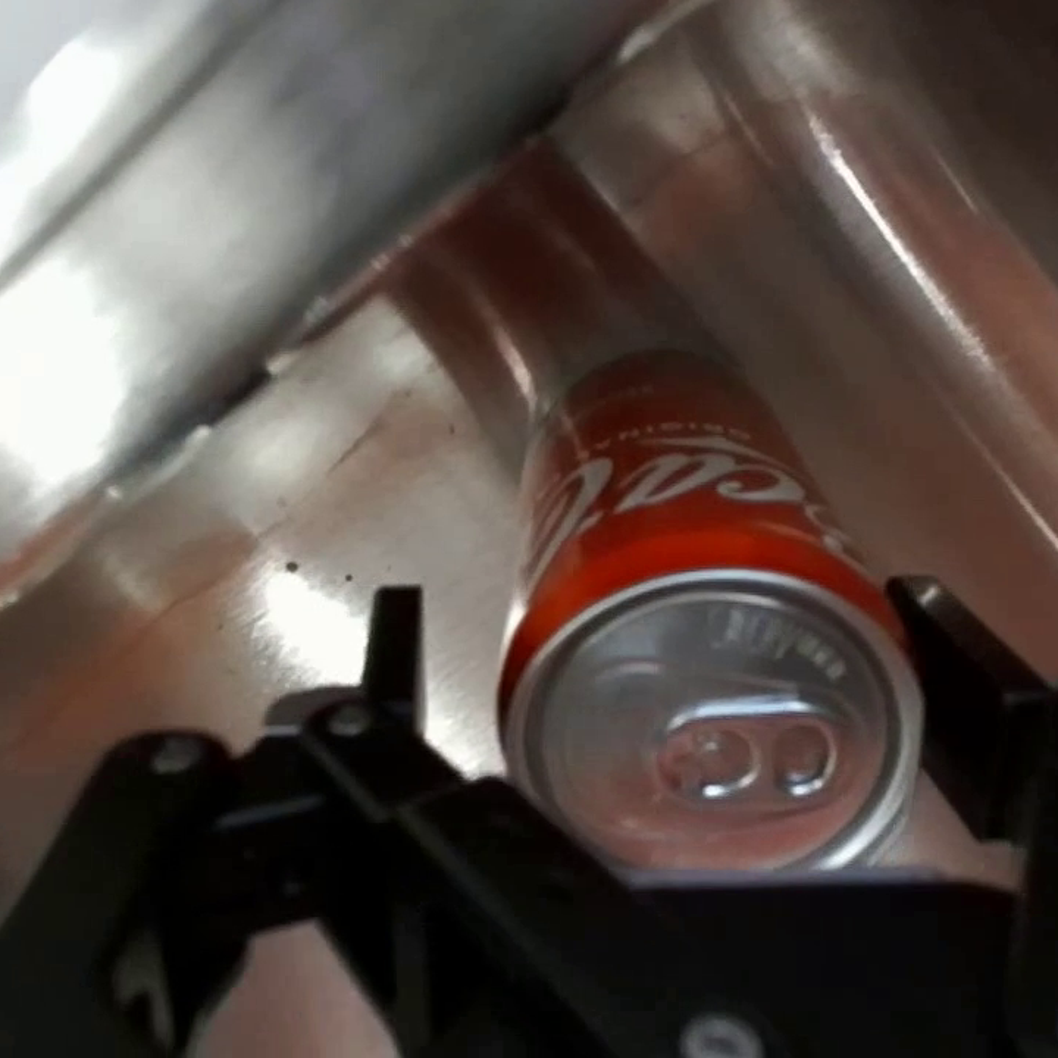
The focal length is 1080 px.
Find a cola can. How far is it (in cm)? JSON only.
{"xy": [681, 515], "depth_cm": 14.3}
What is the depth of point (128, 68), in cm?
10.5
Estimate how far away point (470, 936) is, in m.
0.088
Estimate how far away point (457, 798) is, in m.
0.100
